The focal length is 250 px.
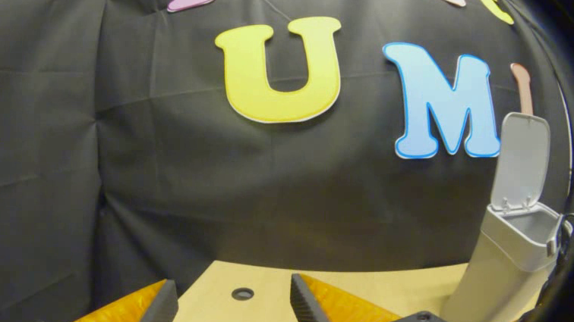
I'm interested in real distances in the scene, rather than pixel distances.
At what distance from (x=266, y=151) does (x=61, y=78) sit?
0.79m

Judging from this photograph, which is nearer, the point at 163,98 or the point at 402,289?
the point at 402,289

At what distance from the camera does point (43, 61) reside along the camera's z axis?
0.44 m

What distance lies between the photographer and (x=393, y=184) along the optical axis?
0.61 meters

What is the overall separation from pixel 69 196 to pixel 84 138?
0.26 metres

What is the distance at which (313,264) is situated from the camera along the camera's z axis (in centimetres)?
67.2

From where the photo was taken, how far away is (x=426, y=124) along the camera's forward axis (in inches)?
22.89

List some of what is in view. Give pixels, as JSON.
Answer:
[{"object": "bin", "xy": [506, 267]}]

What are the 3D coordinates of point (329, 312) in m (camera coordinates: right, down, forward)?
(0.026, 0.083, 0.097)

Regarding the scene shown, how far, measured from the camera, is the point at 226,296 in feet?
1.79

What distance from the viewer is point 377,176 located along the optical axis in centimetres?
60.9

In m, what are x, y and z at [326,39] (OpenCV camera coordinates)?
(0.130, -0.386, 0.603)

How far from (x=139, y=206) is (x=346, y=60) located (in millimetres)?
844

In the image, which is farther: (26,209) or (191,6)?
(191,6)

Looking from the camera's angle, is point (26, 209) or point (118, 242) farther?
point (118, 242)

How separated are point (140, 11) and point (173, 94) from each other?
0.51 meters

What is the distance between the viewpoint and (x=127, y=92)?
689 millimetres

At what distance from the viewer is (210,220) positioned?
0.68 meters
